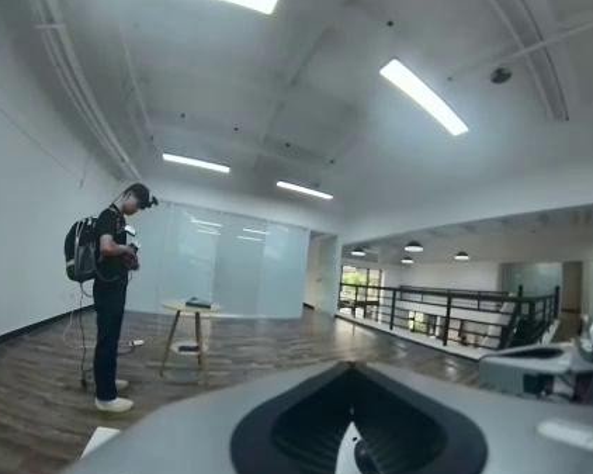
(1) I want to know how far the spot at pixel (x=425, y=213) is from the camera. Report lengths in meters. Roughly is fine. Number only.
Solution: 3.3
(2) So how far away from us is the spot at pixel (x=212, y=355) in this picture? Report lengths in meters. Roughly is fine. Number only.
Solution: 2.3
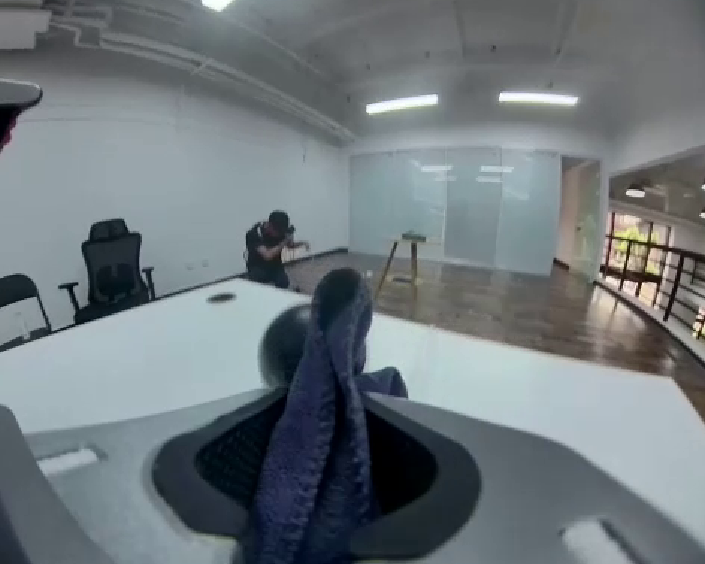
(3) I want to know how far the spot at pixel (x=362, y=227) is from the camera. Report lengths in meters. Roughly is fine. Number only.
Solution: 4.8
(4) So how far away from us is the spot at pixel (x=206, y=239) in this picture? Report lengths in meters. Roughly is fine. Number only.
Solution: 2.4
